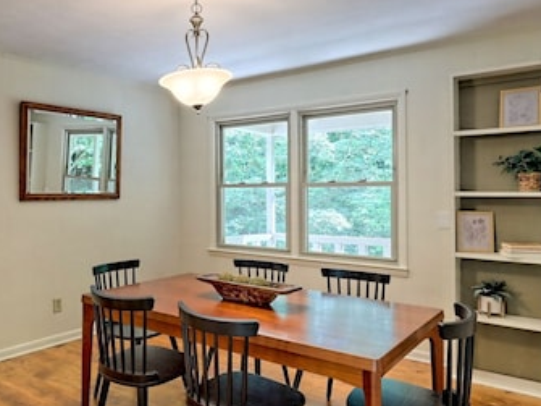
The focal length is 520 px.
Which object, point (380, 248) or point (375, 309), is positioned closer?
point (375, 309)

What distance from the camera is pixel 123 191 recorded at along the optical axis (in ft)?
15.7

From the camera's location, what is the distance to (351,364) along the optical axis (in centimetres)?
195

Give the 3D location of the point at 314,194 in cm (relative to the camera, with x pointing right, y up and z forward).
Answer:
(36, 8, 464)

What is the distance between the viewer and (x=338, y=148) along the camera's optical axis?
14.9 feet

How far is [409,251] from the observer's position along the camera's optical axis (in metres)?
4.14

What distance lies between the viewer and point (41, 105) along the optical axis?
398cm

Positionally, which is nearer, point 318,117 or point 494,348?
point 494,348

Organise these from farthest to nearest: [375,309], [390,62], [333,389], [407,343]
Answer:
[390,62], [333,389], [375,309], [407,343]

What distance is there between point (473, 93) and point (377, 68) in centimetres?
74

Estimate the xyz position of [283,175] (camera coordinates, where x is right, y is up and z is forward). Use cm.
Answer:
(10, 26, 481)

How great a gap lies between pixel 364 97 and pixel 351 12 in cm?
115

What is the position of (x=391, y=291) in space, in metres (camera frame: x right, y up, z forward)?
(0.91, -0.68, 4.21)

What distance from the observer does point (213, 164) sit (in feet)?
17.0

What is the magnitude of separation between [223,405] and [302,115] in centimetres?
303

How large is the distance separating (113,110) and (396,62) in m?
2.48

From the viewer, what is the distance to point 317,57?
419 centimetres

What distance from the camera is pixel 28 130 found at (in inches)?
154

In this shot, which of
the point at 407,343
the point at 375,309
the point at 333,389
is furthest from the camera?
the point at 333,389

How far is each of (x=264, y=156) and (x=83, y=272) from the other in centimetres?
198

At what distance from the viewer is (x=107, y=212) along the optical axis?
4.65 m

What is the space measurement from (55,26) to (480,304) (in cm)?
340

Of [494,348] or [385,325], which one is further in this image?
[494,348]
